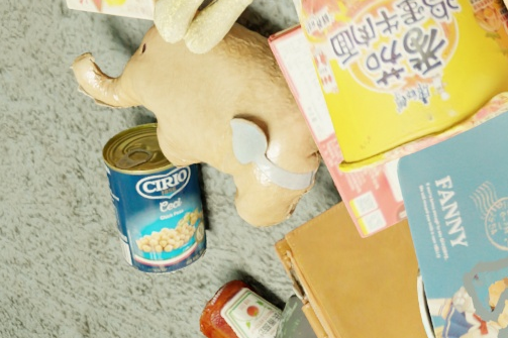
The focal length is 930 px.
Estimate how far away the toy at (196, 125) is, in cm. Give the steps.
Endpoints: (82, 54), (288, 217)
Physical span ≈ 19.9 cm
Apparent span = √((288 − 82)² + (217 − 54)²) = 263 px
Depth = focal length × physical span ÷ apparent span = 930 × 19.9 ÷ 263 = 70.4 cm
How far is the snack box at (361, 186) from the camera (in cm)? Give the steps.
Endpoints: (296, 26), (391, 226)
Physical span ≈ 15.0 cm
Apparent span = √((391 − 296)² + (226 − 26)²) = 221 px
Depth = focal length × physical span ÷ apparent span = 930 × 15.0 ÷ 221 = 63.1 cm
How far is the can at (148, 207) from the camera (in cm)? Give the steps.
Endpoints: (142, 124), (174, 271)
Physical span ≈ 12.9 cm
Apparent span = √((174 − 142)² + (271 − 124)²) = 150 px
Depth = focal length × physical span ÷ apparent span = 930 × 12.9 ÷ 150 = 80.0 cm
